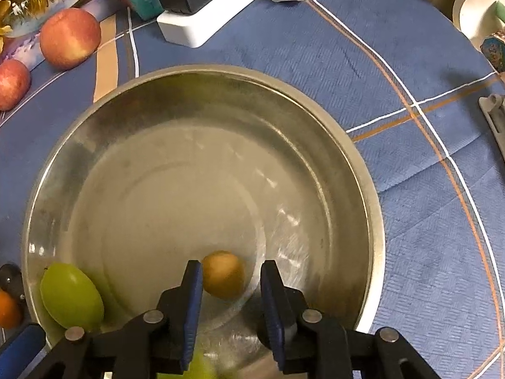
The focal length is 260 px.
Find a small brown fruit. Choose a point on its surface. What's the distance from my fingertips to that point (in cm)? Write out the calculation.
Where the fingertips would meet: at (231, 272), depth ≈ 12.9 cm
Small brown fruit: at (224, 274), depth ≈ 12.4 cm
Ahead = object depth − fingertip depth = 12.4 − 12.9 = -0.5 cm
Right of the fingertips ≈ -0.3 cm
Down from the fingertips ≈ -0.1 cm
Straight-line distance = √(ahead² + right² + down²) = √((-0.5)² + (-0.3)² + (-0.1)²) = 0.6 cm
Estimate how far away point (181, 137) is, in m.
0.179
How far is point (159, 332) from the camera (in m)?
0.072
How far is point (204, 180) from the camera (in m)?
0.169
